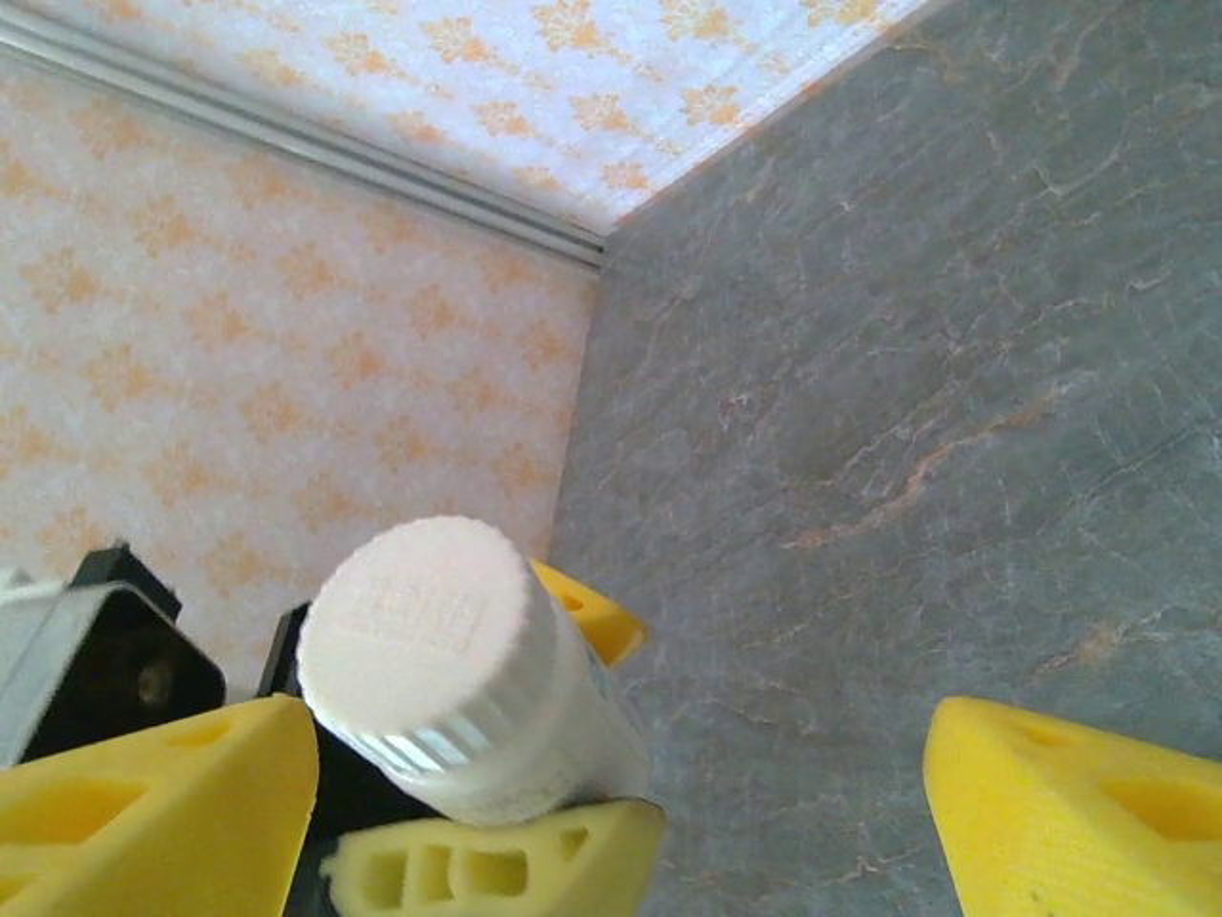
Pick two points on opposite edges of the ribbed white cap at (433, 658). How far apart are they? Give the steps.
Actual size: about 4.2 cm
Endpoints: (363, 547), (490, 747)
Size in the image = sqrt((490 - 363)^2 + (747 - 547)^2) = 237 px
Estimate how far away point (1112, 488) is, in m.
0.284
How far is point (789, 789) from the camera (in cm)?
39.4
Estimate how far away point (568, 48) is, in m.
0.545
